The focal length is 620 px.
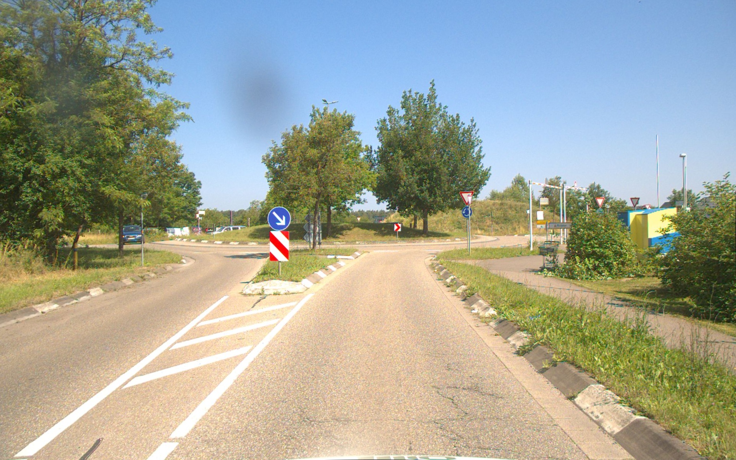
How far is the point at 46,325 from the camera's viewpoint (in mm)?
10274

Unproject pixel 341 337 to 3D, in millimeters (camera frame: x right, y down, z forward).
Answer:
(-450, 1470, 8603)

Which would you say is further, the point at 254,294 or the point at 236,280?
the point at 236,280

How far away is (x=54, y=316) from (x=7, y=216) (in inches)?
537

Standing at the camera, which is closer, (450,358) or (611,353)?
(611,353)

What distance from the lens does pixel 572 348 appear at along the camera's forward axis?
6.67 meters

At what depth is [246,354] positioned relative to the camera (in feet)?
23.9

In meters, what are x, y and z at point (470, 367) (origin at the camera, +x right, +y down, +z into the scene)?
(1.06, 1.48, 6.81)

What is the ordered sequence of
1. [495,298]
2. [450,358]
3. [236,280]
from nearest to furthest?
[450,358] → [495,298] → [236,280]

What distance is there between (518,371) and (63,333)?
22.2ft

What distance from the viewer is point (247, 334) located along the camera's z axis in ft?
28.8

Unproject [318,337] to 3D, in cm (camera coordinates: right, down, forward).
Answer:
(-77, 146, 854)

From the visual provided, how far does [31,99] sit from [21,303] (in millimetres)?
9345

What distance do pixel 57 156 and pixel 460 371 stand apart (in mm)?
18414

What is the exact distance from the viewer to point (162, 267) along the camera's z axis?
947 inches

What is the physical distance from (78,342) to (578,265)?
1737 cm

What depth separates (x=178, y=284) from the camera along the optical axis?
17685 millimetres

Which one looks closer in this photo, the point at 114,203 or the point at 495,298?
the point at 495,298

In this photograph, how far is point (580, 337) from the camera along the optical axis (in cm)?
729

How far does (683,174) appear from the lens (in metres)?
43.9

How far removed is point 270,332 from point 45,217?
46.3 feet

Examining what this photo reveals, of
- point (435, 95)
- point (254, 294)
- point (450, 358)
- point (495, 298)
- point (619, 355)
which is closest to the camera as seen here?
point (619, 355)

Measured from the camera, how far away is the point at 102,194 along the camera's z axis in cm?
2269
